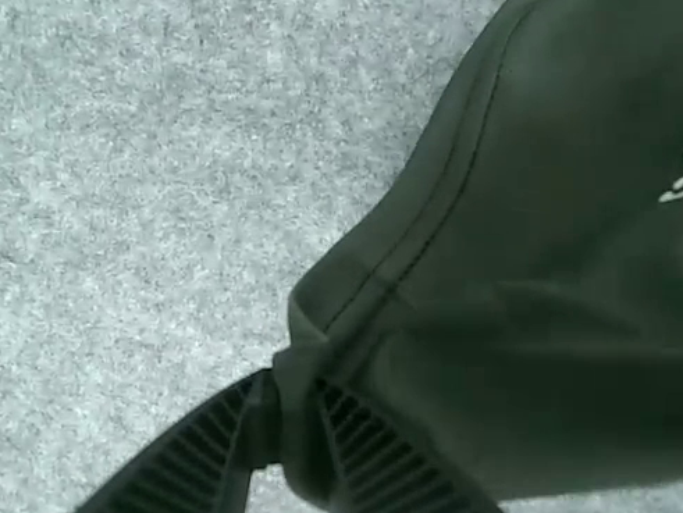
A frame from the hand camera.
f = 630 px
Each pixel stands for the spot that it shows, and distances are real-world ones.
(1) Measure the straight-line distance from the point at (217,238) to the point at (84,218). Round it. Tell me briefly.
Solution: approx 5 cm
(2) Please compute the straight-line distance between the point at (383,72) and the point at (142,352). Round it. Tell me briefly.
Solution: Somewhere around 12 cm.
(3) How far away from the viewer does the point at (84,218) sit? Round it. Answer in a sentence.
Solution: Its depth is about 21 cm.
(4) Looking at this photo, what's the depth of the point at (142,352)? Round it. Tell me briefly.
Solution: Approximately 22 cm.
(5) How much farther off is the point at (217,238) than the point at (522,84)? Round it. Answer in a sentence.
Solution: The point at (217,238) sits 3 cm further back.
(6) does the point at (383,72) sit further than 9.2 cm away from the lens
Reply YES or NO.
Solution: YES
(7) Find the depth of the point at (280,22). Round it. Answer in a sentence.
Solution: It's 19 cm away.
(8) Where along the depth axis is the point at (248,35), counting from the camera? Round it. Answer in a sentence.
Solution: The camera is 19 cm from the point at (248,35).
